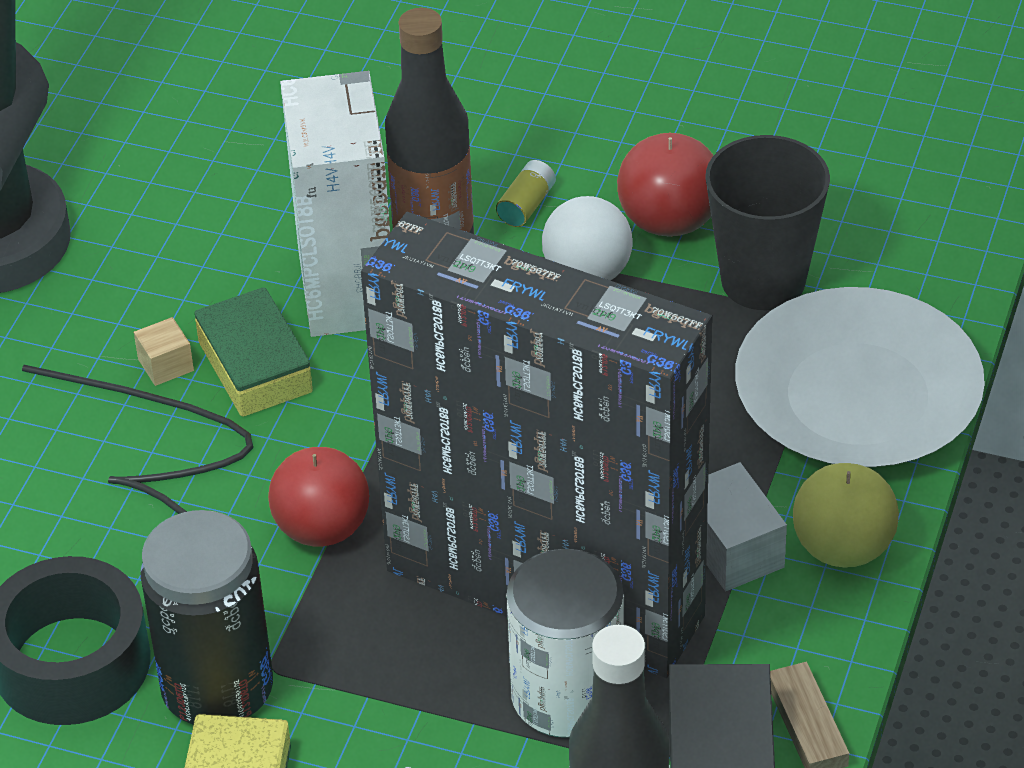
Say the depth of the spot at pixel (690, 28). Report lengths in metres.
2.56 metres
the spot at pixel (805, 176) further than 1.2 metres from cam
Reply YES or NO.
YES
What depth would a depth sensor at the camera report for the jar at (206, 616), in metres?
2.00 metres
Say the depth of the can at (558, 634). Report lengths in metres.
1.99 metres
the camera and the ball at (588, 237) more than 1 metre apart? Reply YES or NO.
YES
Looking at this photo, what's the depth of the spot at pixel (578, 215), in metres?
2.31 metres
